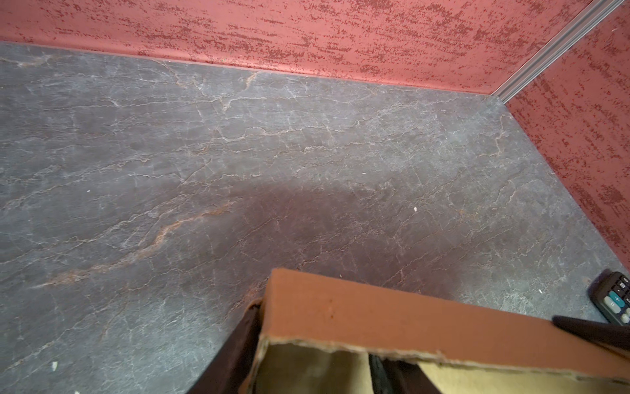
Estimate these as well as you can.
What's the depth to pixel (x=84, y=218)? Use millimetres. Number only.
228
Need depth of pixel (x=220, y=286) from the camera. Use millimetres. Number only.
235
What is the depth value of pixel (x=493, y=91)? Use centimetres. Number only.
66.2
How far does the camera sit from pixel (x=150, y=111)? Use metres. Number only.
0.304
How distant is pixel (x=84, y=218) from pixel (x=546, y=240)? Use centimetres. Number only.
70.1
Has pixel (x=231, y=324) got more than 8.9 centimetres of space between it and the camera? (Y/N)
Y.
